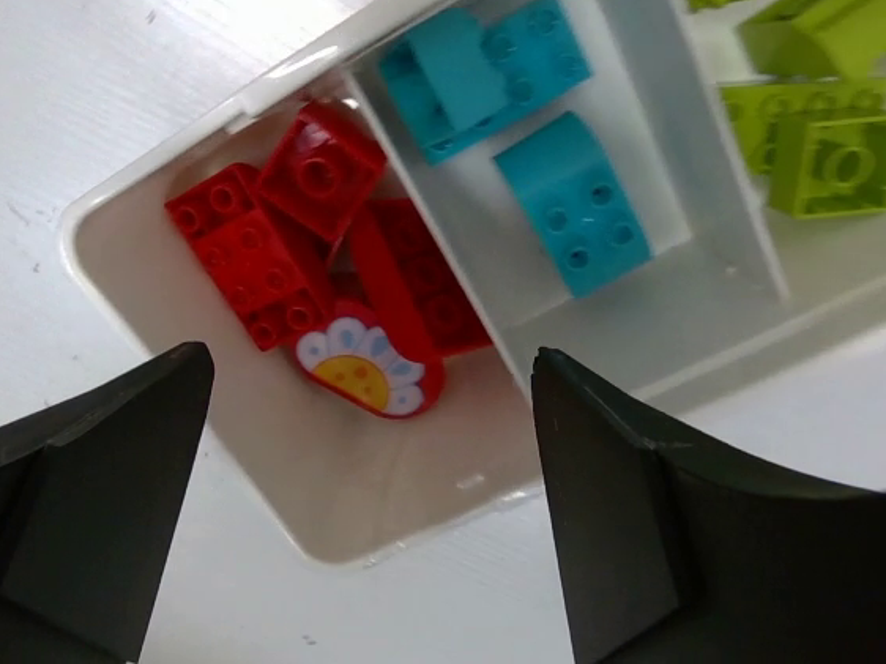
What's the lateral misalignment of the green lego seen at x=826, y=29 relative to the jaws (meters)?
right 0.139 meters
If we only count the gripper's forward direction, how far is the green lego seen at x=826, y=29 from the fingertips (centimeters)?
9.9 centimeters
